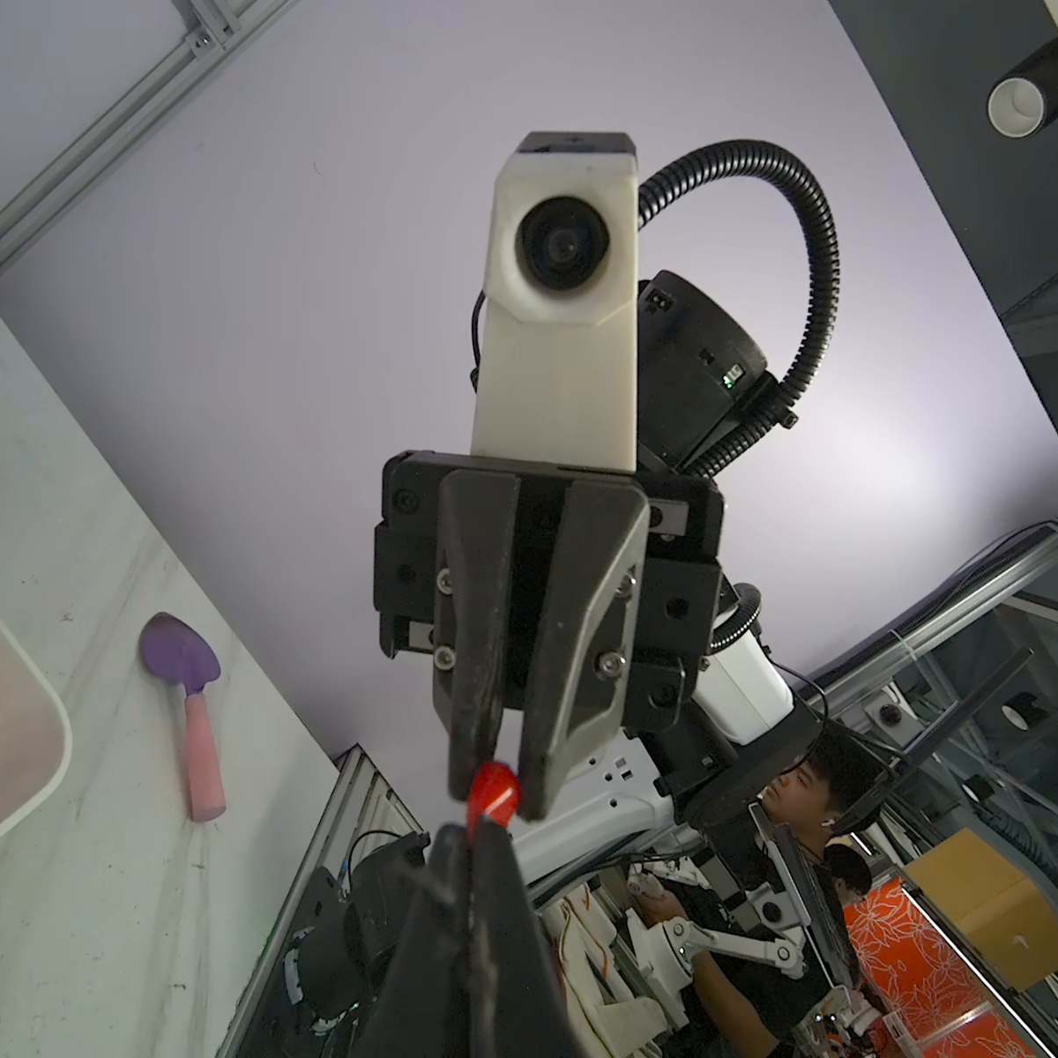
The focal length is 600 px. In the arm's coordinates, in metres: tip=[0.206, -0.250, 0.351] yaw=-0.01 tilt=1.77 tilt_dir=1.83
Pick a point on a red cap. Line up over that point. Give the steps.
Red cap: pixel (491, 787)
Spot straight below the gripper: left of the picture
Offset right in the picture ≈ -0.005 m (measured parallel to the ground, though from here the point appears right of the landing spot)
Offset up in the picture ≈ 0.006 m
Picture right, in the arm's axes = (cos(yaw), sin(yaw)) = (cos(-0.01), sin(-0.01)) = (1.000, -0.010)
Picture up, in the arm's axes = (-sin(yaw), cos(yaw)) = (0.010, 1.000)
Move = offset right * picture right + offset up * picture up = -0.005 * (1.000, -0.010) + 0.006 * (0.010, 1.000) = (-0.005, 0.006) m
Target = tip + move = (0.206, -0.250) + (-0.005, 0.006) = (0.201, -0.244) m
Distance to move = sqrt((-0.005)^2 + 0.006^2) = 0.008 m
Lined up to begin with (within 0.02 m)? 0.008 < 0.02, so yes
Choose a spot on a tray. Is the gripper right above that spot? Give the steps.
Tray: pixel (59, 733)
Spot straight below the gripper: left of the picture
Offset right in the picture ≈ -0.072 m (measured parallel to the ground, though from here the point appears right of the landing spot)
Offset up in the picture ≈ 0.258 m
Picture right, in the arm's axes = (cos(yaw), sin(yaw)) = (cos(-0.01), sin(-0.01)) = (1.000, -0.010)
Picture up, in the arm's axes = (-sin(yaw), cos(yaw)) = (0.010, 1.000)
Move = offset right * picture right + offset up * picture up = -0.072 * (1.000, -0.010) + 0.258 * (0.010, 1.000) = (-0.069, 0.259) m
Target = tip + move = (0.206, -0.250) + (-0.069, 0.259) = (0.137, 0.009) m
Distance to move = sqrt((-0.069)^2 + 0.259^2) = 0.268 m
Lined up (within 0.02 m)? 0.268 >= 0.02, so no
